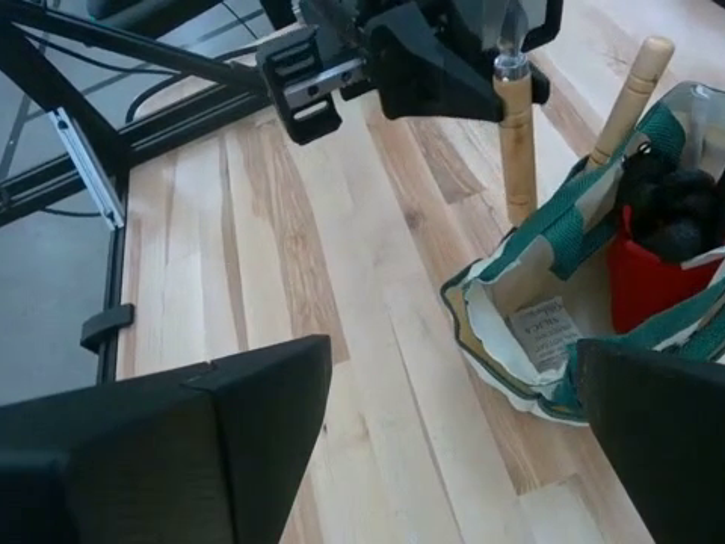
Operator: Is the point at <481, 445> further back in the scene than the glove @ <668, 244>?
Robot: Yes
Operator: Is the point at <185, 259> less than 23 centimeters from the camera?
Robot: No
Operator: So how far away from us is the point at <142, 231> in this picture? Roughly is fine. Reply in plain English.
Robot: The point at <142, 231> lies at roughly 61 centimeters from the camera.
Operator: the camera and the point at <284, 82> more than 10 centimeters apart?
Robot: Yes
